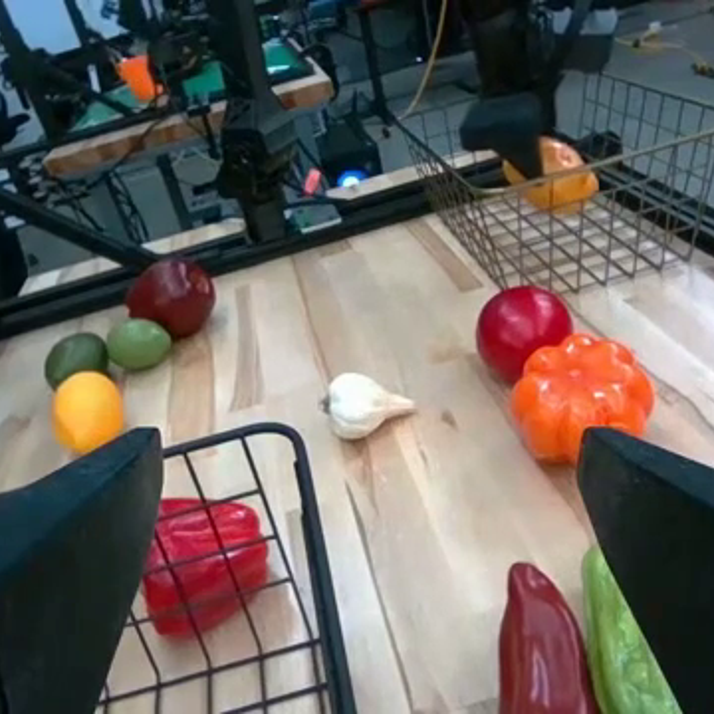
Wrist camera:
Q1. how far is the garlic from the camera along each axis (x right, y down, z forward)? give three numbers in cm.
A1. (2.3, 3.8, 44.4)

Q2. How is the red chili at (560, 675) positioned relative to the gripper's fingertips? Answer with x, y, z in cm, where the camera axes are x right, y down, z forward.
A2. (8.6, 11.4, 15.3)

